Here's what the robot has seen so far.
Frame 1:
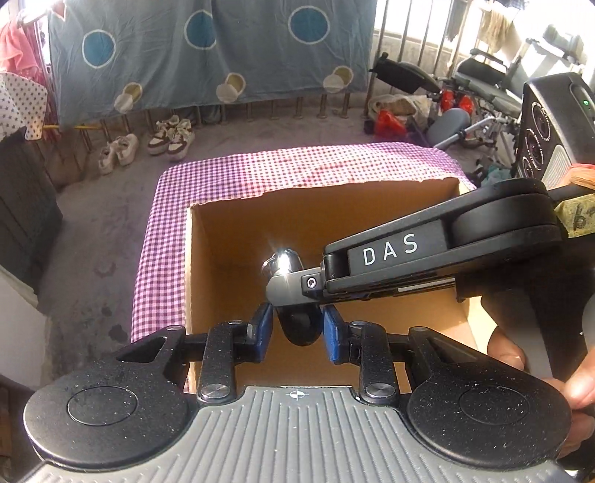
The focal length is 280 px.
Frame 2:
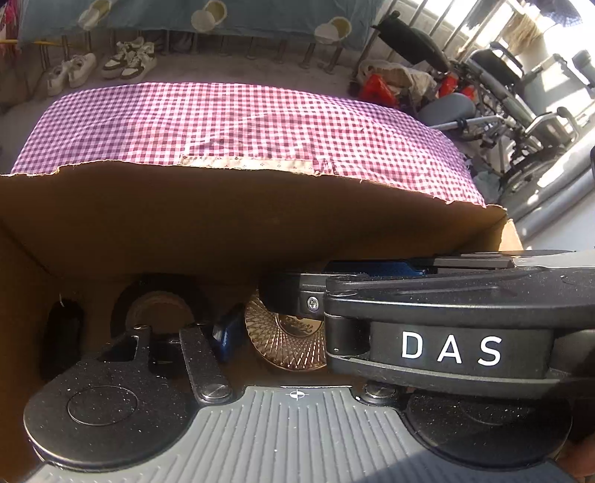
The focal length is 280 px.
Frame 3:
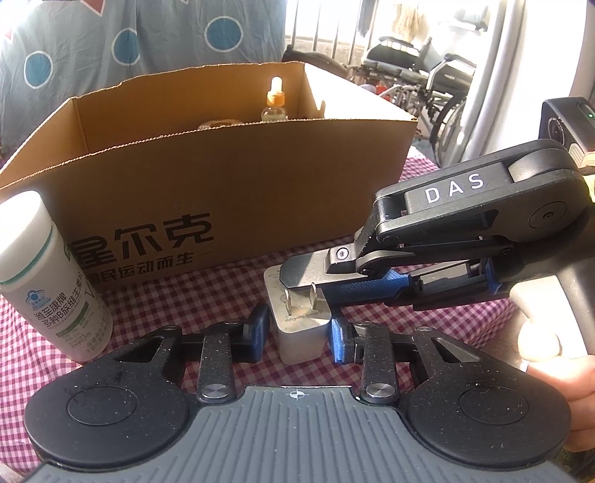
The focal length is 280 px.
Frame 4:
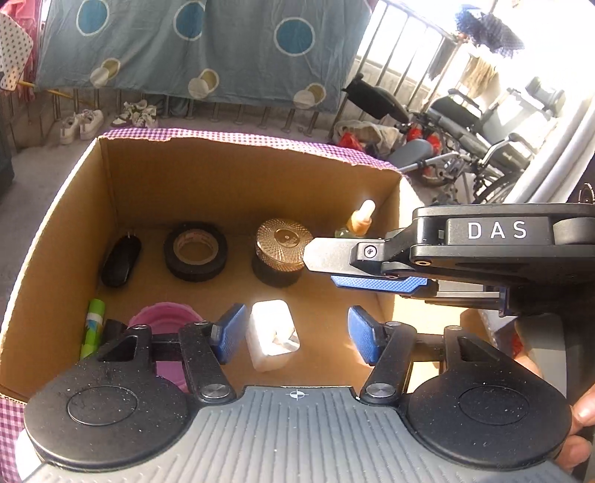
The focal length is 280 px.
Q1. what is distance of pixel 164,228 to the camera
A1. 26.4 cm

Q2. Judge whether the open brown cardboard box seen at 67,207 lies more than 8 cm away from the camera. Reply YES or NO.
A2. YES

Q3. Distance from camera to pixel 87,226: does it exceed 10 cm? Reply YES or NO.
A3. YES

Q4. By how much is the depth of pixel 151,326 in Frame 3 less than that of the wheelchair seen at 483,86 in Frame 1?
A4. 74.5 cm

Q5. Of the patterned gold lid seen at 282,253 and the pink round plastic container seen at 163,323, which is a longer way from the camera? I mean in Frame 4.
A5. the patterned gold lid

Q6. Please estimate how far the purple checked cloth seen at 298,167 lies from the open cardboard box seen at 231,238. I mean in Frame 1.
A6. 20.9 cm

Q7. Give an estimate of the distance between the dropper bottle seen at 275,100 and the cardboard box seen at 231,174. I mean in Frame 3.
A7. 16.7 cm

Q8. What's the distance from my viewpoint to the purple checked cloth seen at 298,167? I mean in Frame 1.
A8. 43.2 cm

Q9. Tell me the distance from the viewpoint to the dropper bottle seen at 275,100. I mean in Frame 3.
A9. 26.9 cm

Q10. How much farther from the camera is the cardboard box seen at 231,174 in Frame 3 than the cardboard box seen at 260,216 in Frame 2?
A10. 2.4 cm

